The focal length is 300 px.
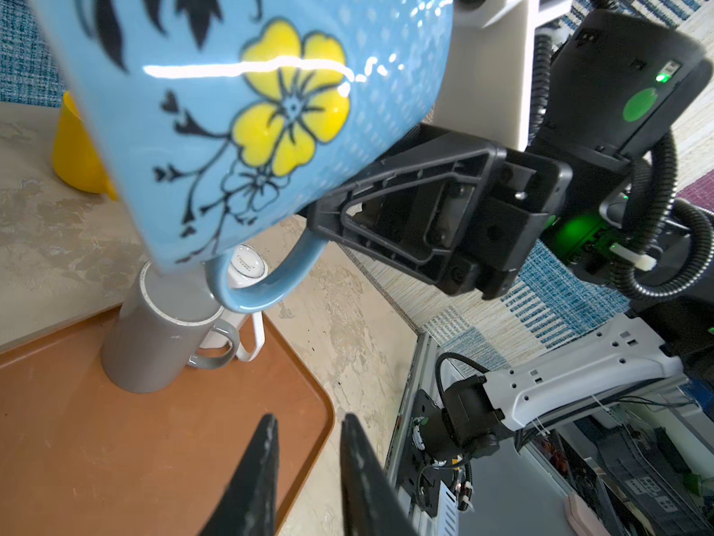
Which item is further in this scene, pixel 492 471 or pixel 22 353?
pixel 492 471

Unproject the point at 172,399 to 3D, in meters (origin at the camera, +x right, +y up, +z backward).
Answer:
(-0.193, -0.129, -0.290)

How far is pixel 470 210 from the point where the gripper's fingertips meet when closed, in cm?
10.1

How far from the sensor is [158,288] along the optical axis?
228 millimetres

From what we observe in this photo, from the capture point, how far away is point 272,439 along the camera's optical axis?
0.276ft

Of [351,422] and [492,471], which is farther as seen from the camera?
[492,471]

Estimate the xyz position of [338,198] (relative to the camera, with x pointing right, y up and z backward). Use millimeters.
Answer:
(-7, 23, -105)

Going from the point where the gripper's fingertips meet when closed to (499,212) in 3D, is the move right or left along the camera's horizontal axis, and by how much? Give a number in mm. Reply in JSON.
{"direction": "right", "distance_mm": 73}

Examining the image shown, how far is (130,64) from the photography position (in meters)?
0.036

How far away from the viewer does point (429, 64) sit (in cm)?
8.4

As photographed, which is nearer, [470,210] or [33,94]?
[470,210]

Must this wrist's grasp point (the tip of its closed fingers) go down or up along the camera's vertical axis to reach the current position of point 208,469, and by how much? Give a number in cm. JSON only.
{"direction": "down", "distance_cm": 13.7}

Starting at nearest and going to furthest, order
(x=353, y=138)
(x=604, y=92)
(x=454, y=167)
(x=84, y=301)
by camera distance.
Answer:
(x=353, y=138) < (x=454, y=167) < (x=604, y=92) < (x=84, y=301)

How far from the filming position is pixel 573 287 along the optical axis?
0.687 m

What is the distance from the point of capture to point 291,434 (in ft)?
1.209

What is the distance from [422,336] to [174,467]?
630mm

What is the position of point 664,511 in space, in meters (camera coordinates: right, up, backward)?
(1.498, -1.123, -1.785)

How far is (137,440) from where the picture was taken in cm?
25.1

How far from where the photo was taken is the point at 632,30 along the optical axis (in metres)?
0.168

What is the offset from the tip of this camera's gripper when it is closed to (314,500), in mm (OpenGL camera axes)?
(-35, -201, -253)

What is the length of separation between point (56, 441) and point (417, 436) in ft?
1.556

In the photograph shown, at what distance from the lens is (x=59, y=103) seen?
0.417m

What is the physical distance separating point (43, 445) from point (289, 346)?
0.892ft

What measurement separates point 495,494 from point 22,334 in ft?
2.407

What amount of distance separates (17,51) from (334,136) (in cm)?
58.8

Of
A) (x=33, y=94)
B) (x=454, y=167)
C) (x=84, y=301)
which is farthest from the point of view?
(x=33, y=94)

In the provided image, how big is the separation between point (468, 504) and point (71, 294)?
2.056ft
